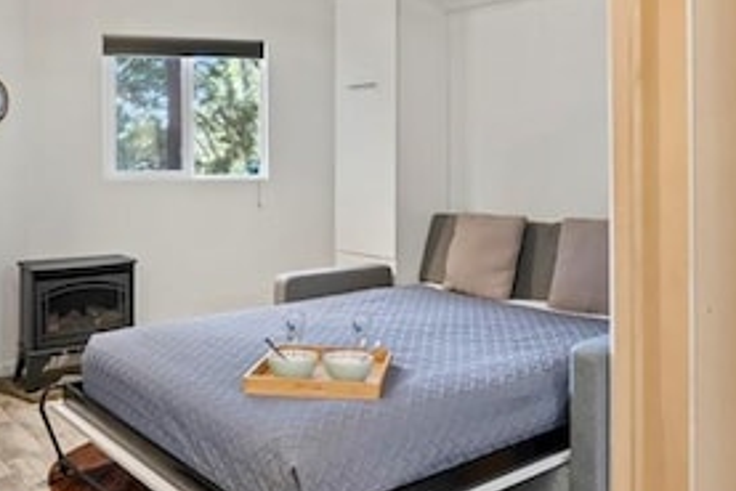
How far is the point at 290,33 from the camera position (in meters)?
5.29

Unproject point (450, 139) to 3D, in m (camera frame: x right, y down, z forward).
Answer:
(0.49, -0.64, 4.70)

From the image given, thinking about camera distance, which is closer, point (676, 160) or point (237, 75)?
point (676, 160)

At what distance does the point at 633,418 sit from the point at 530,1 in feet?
7.93

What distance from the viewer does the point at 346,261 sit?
4879 mm

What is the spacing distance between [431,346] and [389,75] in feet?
6.39

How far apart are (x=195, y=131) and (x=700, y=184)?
11.5 ft

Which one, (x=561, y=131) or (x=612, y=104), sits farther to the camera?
(x=561, y=131)

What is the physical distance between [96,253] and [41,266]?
493mm

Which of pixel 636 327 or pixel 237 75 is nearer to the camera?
pixel 636 327

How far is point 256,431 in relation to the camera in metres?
2.26

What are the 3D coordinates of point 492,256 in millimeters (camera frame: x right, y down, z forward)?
(636, 38, 4131)

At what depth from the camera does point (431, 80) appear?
4.59 meters

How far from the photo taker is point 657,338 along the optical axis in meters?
2.64

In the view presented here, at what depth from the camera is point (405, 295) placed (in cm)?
411

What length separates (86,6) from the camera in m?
4.87

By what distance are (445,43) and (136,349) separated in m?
2.63

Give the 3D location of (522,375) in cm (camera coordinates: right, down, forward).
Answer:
(52, 42, 276)

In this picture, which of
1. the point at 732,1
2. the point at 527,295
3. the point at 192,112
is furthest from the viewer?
the point at 192,112

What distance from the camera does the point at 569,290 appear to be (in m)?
3.72

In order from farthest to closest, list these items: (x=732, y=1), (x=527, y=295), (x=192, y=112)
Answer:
(x=192, y=112)
(x=527, y=295)
(x=732, y=1)

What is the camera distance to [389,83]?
4472 millimetres

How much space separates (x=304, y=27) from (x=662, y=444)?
3669 mm
